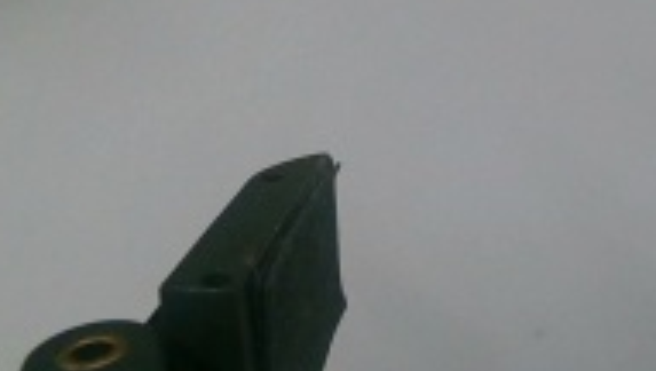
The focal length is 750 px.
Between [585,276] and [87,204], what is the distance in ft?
0.440

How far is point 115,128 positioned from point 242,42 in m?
0.050

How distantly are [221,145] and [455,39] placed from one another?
0.080 meters

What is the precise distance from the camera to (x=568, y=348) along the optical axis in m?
0.151

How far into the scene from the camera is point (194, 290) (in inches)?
2.91

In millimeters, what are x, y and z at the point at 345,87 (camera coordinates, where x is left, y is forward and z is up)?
(-6, 230, 30)

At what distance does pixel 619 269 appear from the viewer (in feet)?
0.529

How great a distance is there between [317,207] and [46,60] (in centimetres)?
20.5

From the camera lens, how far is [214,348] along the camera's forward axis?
0.074 meters

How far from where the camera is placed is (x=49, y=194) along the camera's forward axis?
0.732 ft

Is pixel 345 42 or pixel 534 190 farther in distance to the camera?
pixel 345 42

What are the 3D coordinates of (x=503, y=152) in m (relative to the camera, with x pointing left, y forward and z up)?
(-0.047, 0.196, 0.009)

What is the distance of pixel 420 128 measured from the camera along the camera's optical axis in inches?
8.27

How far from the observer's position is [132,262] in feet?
0.648

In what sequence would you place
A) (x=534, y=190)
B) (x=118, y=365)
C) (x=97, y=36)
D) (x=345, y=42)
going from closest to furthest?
(x=118, y=365) < (x=534, y=190) < (x=345, y=42) < (x=97, y=36)

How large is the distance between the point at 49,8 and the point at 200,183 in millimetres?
125

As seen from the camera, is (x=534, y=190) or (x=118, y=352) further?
(x=534, y=190)

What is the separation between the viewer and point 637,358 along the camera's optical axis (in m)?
0.145

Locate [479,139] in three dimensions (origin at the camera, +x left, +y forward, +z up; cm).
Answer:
(-4.2, 20.2, 1.3)

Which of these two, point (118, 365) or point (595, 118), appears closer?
point (118, 365)

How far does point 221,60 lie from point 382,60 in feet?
0.176

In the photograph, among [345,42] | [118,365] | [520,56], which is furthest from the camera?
[345,42]

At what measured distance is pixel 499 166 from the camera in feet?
0.632
